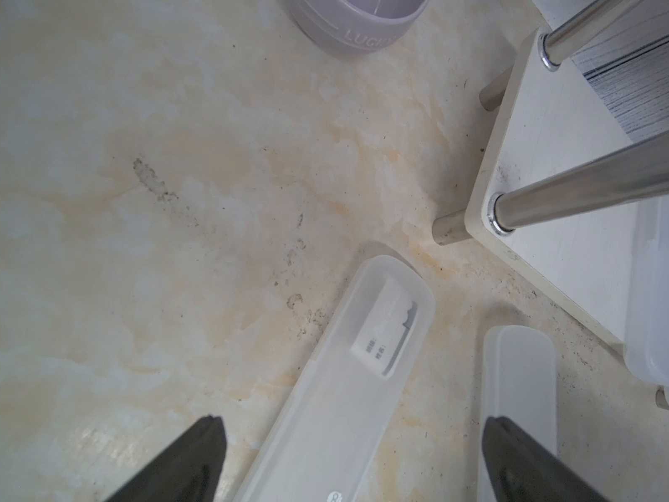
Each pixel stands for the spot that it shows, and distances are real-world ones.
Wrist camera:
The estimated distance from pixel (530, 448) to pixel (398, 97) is 0.261 m.
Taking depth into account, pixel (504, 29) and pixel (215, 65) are 0.328 m apart.
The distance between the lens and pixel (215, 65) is 0.202 m.
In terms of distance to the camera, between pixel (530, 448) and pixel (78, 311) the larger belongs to pixel (78, 311).
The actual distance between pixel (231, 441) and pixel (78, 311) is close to 0.114 m.
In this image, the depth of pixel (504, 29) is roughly 0.329 m.
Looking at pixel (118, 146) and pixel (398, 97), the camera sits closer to pixel (118, 146).
